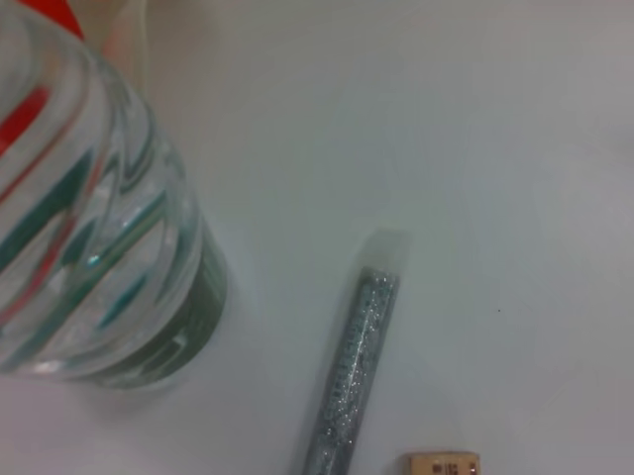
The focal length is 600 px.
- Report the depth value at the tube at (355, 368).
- I'd say 20.2 cm.
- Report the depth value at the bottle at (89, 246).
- I'd say 9.7 cm.
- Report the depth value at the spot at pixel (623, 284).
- I'd say 21.9 cm.
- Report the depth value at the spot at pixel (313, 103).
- I'd say 23.6 cm.
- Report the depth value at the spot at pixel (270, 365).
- I'd say 20.8 cm.
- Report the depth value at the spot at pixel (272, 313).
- I'd say 21.3 cm.
